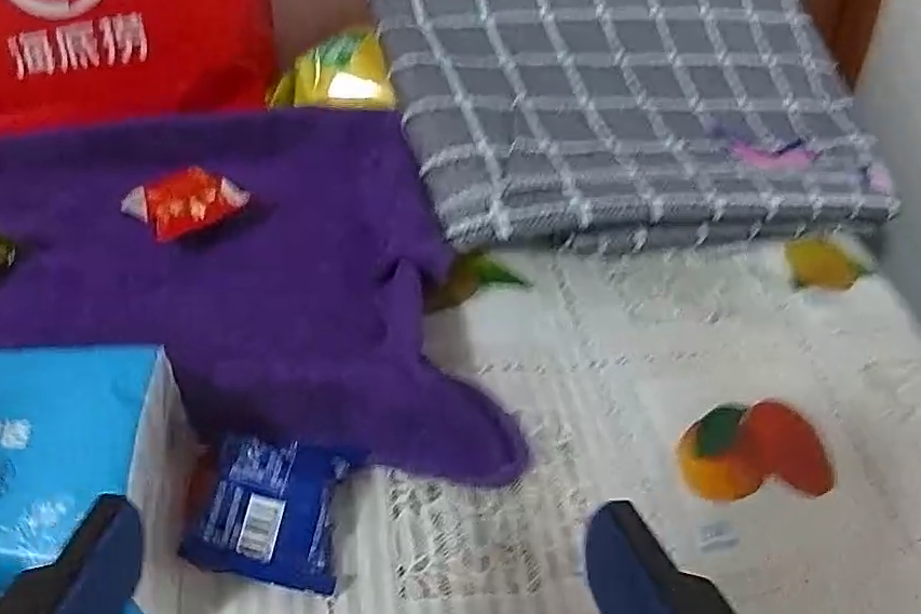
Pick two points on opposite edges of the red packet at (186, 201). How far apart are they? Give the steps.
Actual size ≈ 5.5 cm
Edges: (140, 218), (235, 184)
Apparent size = √((235 - 140)² + (218 - 184)²) = 101 px
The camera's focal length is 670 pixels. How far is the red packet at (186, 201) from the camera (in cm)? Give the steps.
Distance from the camera = focal length · actual size / apparent size = 670 · 5.5 / 101 = 36.5 cm
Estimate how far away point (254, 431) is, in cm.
25.5
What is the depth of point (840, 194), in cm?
34.0
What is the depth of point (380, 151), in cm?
36.2
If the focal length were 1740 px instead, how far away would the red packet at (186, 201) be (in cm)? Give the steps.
Distance from the camera = focal length · actual size / apparent size = 1740 · 5.5 / 101 = 94.8 cm
